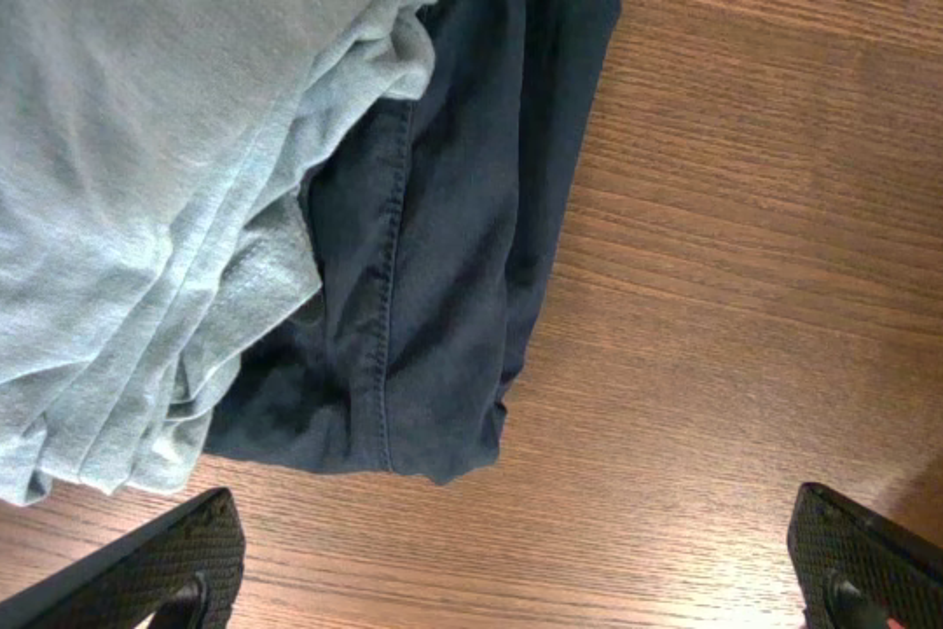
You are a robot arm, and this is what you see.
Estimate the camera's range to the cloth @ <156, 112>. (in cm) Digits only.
12

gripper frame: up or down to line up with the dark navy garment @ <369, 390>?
down

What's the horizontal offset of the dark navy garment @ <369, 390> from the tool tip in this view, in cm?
5 to the left

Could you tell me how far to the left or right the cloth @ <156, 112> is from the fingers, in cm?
8 to the left

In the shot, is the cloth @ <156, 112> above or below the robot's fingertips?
above

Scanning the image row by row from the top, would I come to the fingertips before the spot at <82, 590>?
yes

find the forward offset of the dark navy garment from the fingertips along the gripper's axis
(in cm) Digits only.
8

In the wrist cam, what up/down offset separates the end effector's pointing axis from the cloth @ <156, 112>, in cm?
6 up

